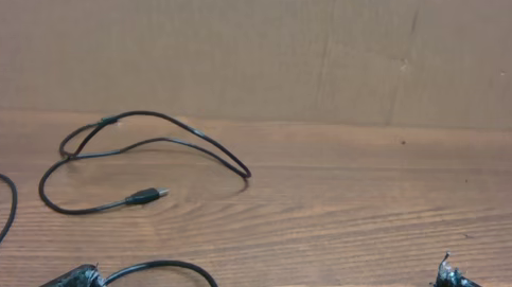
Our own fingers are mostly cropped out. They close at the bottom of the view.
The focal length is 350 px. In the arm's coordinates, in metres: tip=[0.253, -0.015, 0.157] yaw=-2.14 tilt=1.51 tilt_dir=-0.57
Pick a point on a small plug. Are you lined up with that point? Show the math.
Small plug: at (148, 195)
Where the gripper would land if lowered vertically: below the picture
Offset right in the picture ≈ -0.126 m
Offset up in the picture ≈ 0.253 m
Picture right, in the arm's axes = (cos(yaw), sin(yaw)) = (cos(-2.14), sin(-2.14)) = (-0.539, -0.842)
Picture up, in the arm's axes = (-sin(yaw), cos(yaw)) = (0.842, -0.539)
Move = offset right × picture right + offset up × picture up = -0.126 × (-0.539, -0.842) + 0.253 × (0.842, -0.539) = (0.281, -0.030) m
Goal = tip + move = (0.253, -0.015) + (0.281, -0.030) = (0.534, -0.045) m
Length of the move = √(0.281² + (-0.030)²) = 0.283 m
Lined up (within 0.02 m)? 0.283 ≥ 0.02, so no
